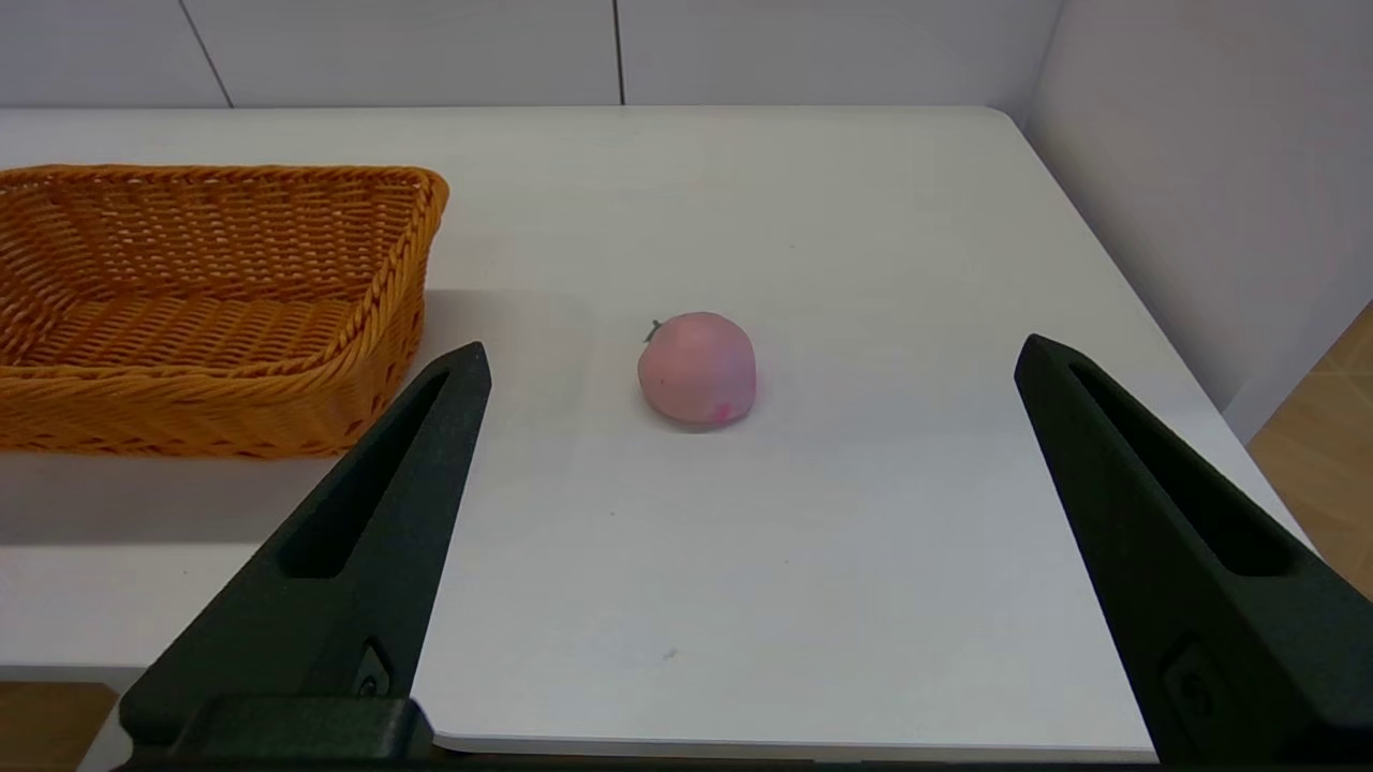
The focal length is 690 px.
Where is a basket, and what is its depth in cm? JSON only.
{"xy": [204, 299], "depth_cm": 43.1}
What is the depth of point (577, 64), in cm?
64.4
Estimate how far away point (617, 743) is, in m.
0.241
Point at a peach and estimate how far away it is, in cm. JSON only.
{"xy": [697, 369], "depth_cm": 32.9}
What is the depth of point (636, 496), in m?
0.317
